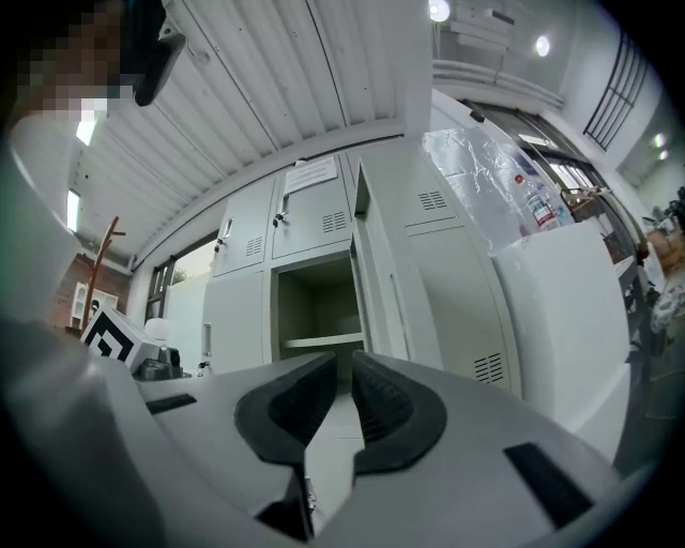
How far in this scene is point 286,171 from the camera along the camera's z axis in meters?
0.62

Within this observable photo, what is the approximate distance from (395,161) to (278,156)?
139.0 centimetres

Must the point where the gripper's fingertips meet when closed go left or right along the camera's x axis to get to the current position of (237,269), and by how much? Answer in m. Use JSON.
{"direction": "left", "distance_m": 0.361}

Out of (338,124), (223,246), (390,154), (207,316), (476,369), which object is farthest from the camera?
(338,124)

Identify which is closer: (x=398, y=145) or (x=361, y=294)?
(x=361, y=294)

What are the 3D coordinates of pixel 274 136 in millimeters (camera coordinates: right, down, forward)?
(-674, -1322, 1220)

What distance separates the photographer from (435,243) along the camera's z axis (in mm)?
361

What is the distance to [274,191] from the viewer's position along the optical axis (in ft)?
1.93

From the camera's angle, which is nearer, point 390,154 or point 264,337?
point 264,337

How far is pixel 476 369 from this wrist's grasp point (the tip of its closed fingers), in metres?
0.35

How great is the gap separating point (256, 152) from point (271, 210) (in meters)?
1.43

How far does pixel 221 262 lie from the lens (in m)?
0.53

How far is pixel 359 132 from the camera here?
117.7cm

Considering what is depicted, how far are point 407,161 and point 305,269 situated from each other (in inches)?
20.49

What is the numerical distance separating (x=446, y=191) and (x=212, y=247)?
8.316 feet

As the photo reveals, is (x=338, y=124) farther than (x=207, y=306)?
Yes

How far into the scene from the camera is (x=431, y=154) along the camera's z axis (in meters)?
0.47

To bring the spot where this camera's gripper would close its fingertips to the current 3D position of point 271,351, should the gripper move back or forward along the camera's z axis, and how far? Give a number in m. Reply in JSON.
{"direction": "forward", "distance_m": 0.265}

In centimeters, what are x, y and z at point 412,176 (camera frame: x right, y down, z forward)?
(21.8, -30.7, 44.7)

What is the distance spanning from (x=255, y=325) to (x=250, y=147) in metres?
1.80

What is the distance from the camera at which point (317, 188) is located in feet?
1.72

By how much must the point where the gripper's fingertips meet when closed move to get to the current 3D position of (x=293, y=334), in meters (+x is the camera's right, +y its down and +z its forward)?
(-0.160, 0.153, 0.398)

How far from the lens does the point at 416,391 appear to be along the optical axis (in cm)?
5.7

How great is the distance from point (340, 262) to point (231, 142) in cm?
179.0

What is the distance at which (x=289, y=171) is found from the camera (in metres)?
0.61

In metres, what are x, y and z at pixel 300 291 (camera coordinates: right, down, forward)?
(-0.176, 0.077, 0.634)

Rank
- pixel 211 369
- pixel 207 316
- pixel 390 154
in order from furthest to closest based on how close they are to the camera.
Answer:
pixel 390 154 → pixel 207 316 → pixel 211 369
